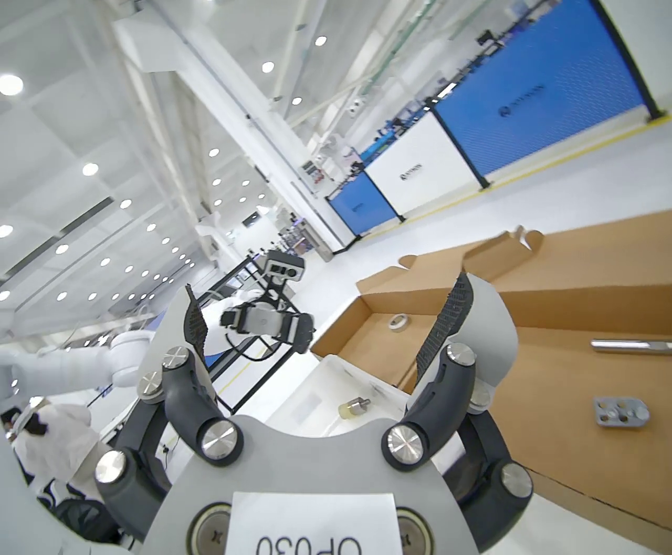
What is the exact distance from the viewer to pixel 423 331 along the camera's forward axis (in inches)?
20.28

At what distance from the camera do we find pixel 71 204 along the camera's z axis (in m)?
3.83

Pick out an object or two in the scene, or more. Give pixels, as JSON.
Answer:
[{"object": "silver metal rod", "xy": [629, 345]}, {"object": "white ring", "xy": [398, 320]}, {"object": "small metal bracket", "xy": [620, 412]}]

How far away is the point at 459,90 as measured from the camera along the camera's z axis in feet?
7.35

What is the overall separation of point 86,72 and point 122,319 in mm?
5032

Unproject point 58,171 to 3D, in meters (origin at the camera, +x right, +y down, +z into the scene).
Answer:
(-3.784, -1.300, 3.349)

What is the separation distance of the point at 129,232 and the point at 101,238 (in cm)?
54.6

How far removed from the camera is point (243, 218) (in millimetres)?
6069

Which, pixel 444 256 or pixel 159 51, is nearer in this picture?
pixel 444 256

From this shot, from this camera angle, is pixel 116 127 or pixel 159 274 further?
pixel 159 274

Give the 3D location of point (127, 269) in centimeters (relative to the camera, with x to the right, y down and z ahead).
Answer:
(-462.4, 12.9, 580.6)

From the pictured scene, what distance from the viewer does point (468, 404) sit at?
66 millimetres

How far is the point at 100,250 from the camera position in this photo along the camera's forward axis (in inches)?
189.64

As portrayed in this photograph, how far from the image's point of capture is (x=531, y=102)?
6.278ft

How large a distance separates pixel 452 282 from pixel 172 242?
694.2 centimetres

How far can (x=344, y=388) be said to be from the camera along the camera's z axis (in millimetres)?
478

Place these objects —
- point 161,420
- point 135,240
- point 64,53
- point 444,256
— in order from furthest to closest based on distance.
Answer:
point 135,240 → point 64,53 → point 444,256 → point 161,420

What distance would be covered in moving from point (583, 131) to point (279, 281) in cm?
267.5
